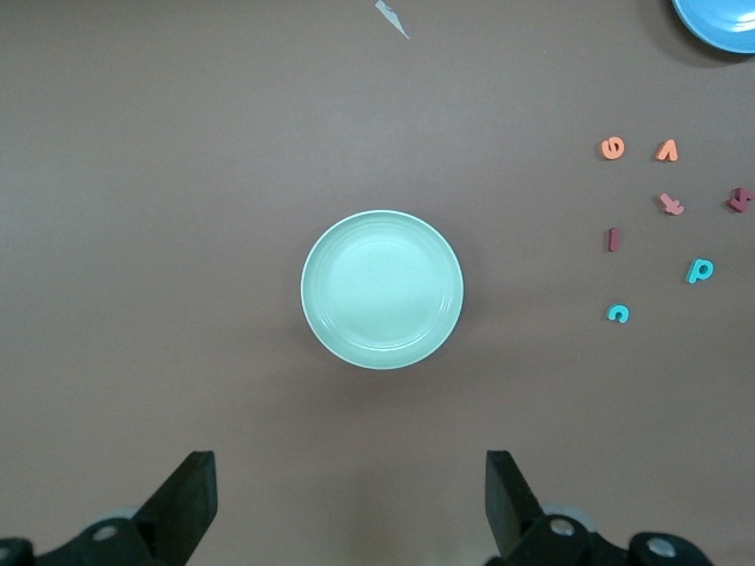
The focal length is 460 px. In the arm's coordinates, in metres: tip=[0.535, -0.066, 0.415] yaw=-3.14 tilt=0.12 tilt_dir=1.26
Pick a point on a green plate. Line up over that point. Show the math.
Green plate: at (381, 277)
Going straight down, the gripper lands at: (385, 271)
Offset right in the image ≈ -0.005 m
Offset up in the image ≈ -0.007 m
Image right, in the arm's axes = (cos(yaw), sin(yaw)) = (cos(-3.14), sin(-3.14)) = (-1.000, -0.002)
Image up, in the arm's axes = (-sin(yaw), cos(yaw)) = (0.002, -1.000)
Move = offset right × image right + offset up × image up = -0.005 × (-1.000, -0.002) + (-0.007) × (0.002, -1.000) = (0.005, 0.007) m
Target = tip + move = (0.535, -0.066) + (0.005, 0.007) = (0.540, -0.059) m
Length of the move = √(0.005² + 0.007²) = 0.009 m
Lined up already (within 0.02 m)? 0.009 < 0.02, so yes
